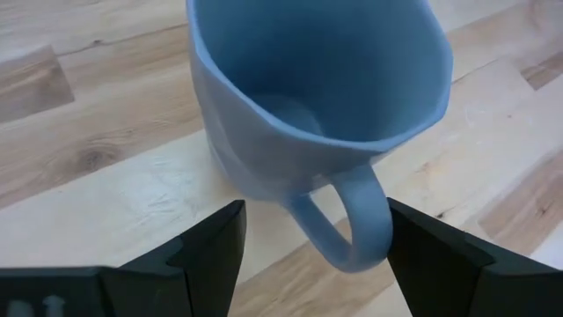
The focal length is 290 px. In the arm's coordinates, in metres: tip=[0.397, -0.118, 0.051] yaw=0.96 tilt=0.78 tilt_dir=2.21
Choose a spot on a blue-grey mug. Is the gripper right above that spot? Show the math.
Blue-grey mug: at (321, 73)
Spot straight below the gripper: (310, 211)
Gap right in the picture ≈ 0.011 m
Gap up in the picture ≈ 0.073 m
Picture right, in the arm's axes = (cos(yaw), sin(yaw)) = (cos(0.96), sin(0.96)) = (0.574, 0.819)
Picture up, in the arm's axes = (-sin(yaw), cos(yaw)) = (-0.819, 0.574)
Move = gap right × picture right + gap up × picture up = 0.011 × (0.574, 0.819) + 0.073 × (-0.819, 0.574) = (-0.053, 0.051) m
Target = tip + move = (0.397, -0.118) + (-0.053, 0.051) = (0.344, -0.067) m
Distance to move = √((-0.053)² + 0.051²) = 0.074 m
Lined up (within 0.02 m)? 0.074 ≥ 0.02, so no
